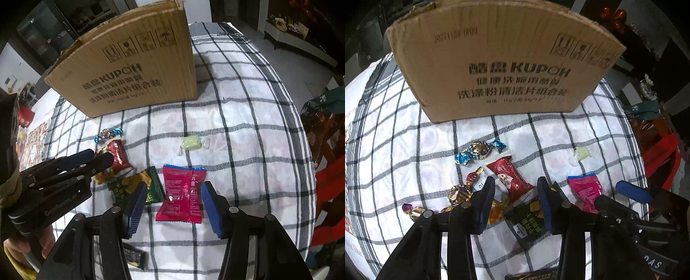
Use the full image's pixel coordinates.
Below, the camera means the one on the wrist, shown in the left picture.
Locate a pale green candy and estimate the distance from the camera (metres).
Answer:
(191,143), 0.183 metres

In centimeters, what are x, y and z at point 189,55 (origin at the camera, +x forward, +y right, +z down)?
(12.4, 1.6, -10.5)

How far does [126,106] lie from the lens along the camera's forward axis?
219mm

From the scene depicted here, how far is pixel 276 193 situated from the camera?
139 mm

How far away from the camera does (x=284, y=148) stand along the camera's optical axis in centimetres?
15.3

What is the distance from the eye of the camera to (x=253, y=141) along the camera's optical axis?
169mm

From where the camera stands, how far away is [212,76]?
0.724ft

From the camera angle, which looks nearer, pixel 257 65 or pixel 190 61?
pixel 190 61

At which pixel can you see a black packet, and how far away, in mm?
[136,258], 142 mm

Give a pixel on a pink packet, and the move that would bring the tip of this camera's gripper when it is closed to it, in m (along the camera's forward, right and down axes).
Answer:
[183,194], offset (0.017, 0.009, 0.016)

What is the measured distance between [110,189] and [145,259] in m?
0.123

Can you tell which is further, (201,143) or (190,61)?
(201,143)

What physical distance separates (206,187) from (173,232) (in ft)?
0.326

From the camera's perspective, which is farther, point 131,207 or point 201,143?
point 201,143

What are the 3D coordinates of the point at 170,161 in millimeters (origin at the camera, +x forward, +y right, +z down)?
(188, -5, 19)

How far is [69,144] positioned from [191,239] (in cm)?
32.7

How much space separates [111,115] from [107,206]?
0.571 ft

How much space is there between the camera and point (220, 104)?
0.199m

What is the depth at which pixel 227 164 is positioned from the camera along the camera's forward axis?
0.557 feet

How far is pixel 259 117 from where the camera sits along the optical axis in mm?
178

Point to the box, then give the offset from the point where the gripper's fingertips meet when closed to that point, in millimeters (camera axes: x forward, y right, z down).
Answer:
(133, 70), offset (13, -52, -135)
